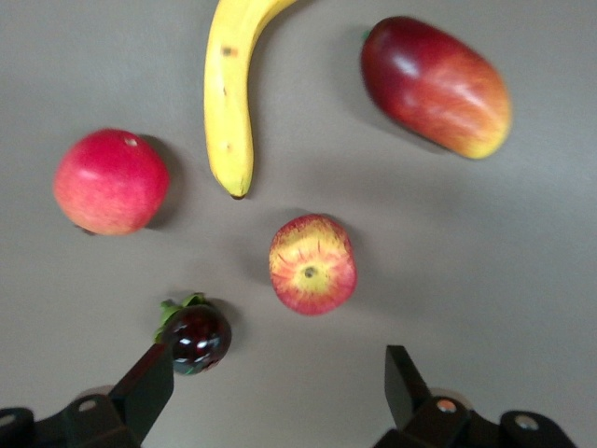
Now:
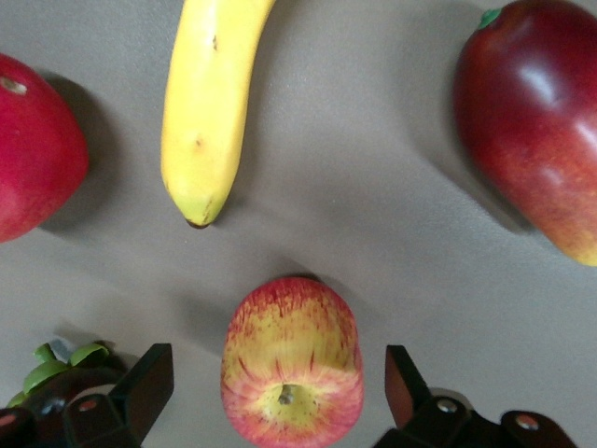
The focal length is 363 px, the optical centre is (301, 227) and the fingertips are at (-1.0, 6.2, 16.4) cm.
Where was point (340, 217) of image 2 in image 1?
[323, 173]
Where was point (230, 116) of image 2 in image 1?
[242, 127]
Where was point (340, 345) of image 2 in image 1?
[334, 238]
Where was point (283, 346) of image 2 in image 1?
[301, 242]
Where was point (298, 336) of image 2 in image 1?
[309, 235]
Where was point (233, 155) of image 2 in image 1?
[249, 149]
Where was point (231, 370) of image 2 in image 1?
[275, 262]
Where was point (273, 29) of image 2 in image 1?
[254, 74]
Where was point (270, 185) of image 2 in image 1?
[276, 166]
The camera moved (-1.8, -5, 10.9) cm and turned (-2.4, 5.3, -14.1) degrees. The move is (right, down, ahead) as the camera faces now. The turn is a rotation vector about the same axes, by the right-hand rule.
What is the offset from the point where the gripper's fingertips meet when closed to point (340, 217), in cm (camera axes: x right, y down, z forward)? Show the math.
Match in image 1: (323, 173)
Lens distortion: small
With the camera's turn undone = (323, 173) rotated by (2.4, -5.3, 14.1) degrees = (304, 161)
Shift in y = 161 - 217 = -56 px
Pixels from centre = 161 - 227 = -66 px
Depth = (focal length · move down - pixels from centre · move ahead) / shift = (363 · (-5) - (-66) · 10.9) / (-56) = (-1815 - (-719.4)) / (-56) = -1095.6 / (-56) = 19.6 cm
Right of the camera = (x - centre x) · depth / focal length = (340 - 301) · 19.6 / 363 = 2.1 cm
Down from the camera = (y - centre y) · depth / focal length = (217 - 227) · 19.6 / 363 = -0.5 cm
Offset = (right, down, depth) - fingertips = (2.1, -0.5, 19.6) - (-1.0, 6.2, 16.4) = (3.1, -6.7, 3.2) cm
If I closed now, would that point be between the fingertips? no
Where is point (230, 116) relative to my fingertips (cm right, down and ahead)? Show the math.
Match in image 1: (242, 127)
Lens distortion: small
With the camera's turn undone = (242, 127) rotated by (2.4, -5.3, 14.1) degrees = (235, 93)
Shift in y = 93 - 116 = -23 px
Pixels from centre = 93 - 227 = -134 px
Depth = (focal length · move down - pixels from centre · move ahead) / shift = (363 · (-5) - (-134) · 10.9) / (-23) = (-1815 - (-1460.6)) / (-23) = -354.4 / (-23) = 15.4 cm
Right of the camera = (x - centre x) · depth / focal length = (230 - 301) · 15.4 / 363 = -3.0 cm
Down from the camera = (y - centre y) · depth / focal length = (116 - 227) · 15.4 / 363 = -4.7 cm
Offset = (right, down, depth) - fingertips = (-3.0, -4.7, 15.4) - (-1.0, 6.2, 16.4) = (-2.0, -10.9, -1.0) cm
If I closed now, would that point be between the fingertips? no
